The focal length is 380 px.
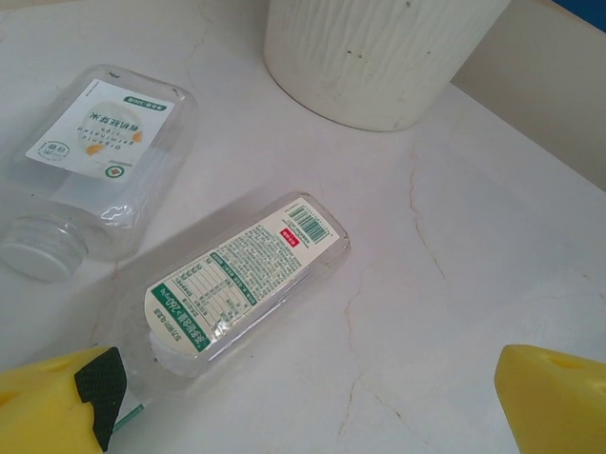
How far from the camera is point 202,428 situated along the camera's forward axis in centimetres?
20.7

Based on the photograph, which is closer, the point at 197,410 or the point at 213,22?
the point at 197,410

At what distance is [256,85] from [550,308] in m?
0.362

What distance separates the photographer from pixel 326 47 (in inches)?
14.25

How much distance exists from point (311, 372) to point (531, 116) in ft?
1.733

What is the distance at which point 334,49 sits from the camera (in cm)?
35.8

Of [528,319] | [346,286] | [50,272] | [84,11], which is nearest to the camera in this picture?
[50,272]

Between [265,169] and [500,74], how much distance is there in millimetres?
435

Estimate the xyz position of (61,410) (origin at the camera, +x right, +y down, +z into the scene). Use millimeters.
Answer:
(-47, 36, 72)

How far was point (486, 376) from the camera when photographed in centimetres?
27.5

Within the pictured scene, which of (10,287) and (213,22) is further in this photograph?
(213,22)

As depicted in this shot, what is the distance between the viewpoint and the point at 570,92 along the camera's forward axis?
0.513m

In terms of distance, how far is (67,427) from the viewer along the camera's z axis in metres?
0.074

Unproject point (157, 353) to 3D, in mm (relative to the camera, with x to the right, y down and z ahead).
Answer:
(-73, 63, 187)

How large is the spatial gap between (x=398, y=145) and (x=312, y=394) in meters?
0.285

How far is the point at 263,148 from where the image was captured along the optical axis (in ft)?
1.151

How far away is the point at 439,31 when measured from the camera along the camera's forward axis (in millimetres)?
322

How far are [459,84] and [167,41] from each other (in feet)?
1.459

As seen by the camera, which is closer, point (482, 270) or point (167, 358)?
point (167, 358)

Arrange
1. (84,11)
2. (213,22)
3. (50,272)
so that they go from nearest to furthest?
(50,272)
(84,11)
(213,22)

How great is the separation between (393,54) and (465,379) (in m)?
0.279

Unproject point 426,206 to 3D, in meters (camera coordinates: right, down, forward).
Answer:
(0.122, -0.021, 0.369)

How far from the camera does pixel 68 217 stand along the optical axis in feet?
0.683
